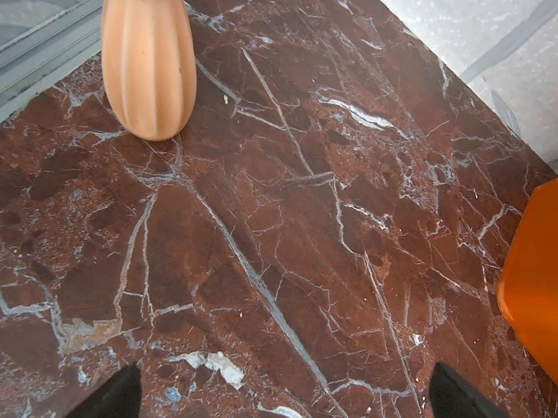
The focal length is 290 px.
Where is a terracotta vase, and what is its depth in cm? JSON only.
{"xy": [148, 67], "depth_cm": 16.4}
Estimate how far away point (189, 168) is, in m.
0.242
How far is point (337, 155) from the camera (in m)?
0.304
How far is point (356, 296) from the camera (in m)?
0.268
